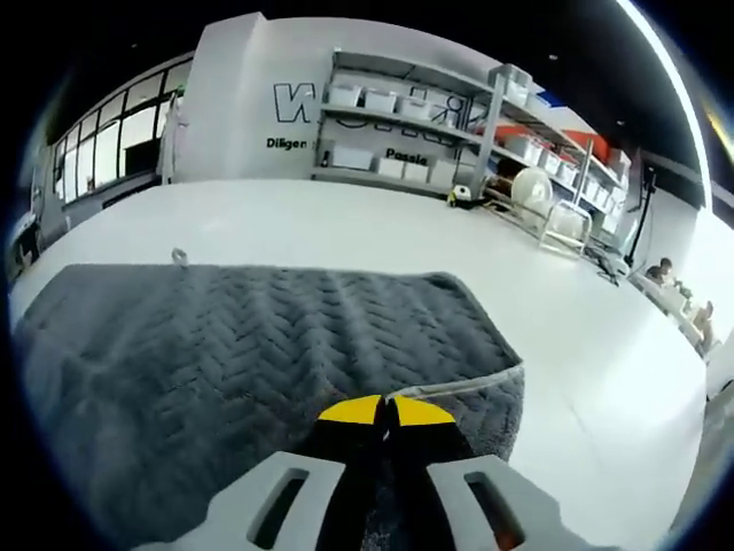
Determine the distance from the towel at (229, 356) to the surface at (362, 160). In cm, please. 227 cm.
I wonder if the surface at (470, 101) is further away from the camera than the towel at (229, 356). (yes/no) Yes.
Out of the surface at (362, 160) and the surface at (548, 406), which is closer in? The surface at (548, 406).
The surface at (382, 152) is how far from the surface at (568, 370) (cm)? 262 cm.
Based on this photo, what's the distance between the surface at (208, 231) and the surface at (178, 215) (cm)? 18 cm.
